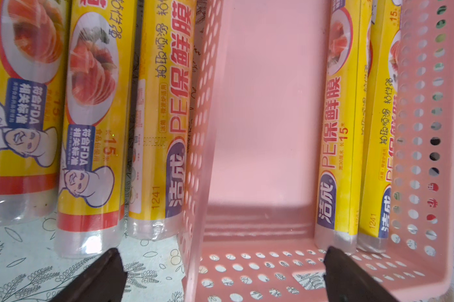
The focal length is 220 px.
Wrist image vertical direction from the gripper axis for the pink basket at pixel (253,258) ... down
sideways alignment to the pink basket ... 0.8 inches to the right
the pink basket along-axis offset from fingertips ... 2.2 inches
